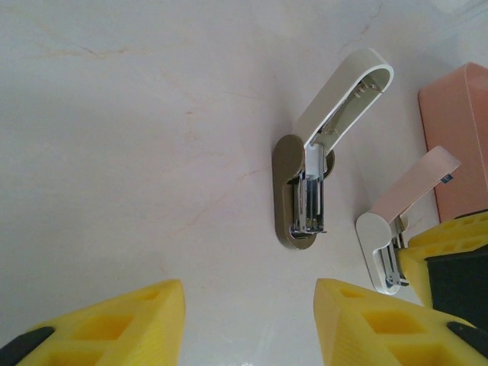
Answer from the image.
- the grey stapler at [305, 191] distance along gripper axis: 8.1 centimeters
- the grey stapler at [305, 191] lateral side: right
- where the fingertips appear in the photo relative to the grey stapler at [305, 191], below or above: below
